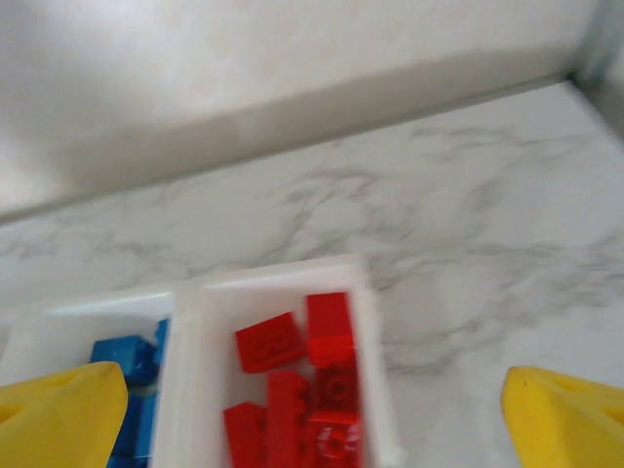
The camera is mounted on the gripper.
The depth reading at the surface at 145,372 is 29.7 centimetres.
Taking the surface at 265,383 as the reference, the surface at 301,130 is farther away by 15.6 centimetres.
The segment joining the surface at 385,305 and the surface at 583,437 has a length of 24.7 centimetres.
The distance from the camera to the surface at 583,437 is 6.7 centimetres.
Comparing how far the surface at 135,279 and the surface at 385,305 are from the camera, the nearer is the surface at 385,305.
